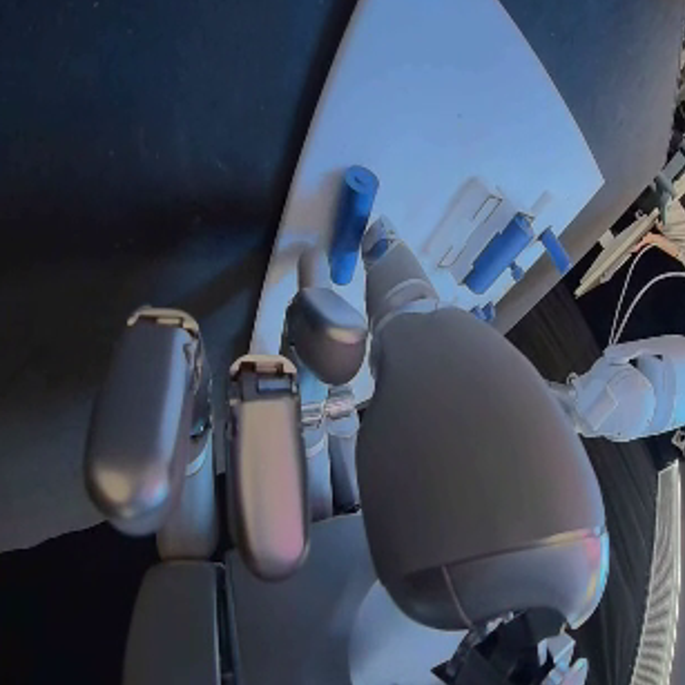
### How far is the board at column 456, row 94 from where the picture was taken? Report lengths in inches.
About 4.1 inches

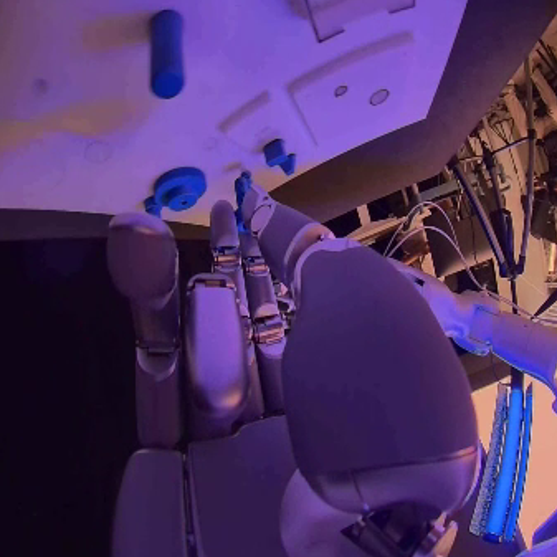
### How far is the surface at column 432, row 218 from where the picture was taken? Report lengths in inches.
About 48.3 inches

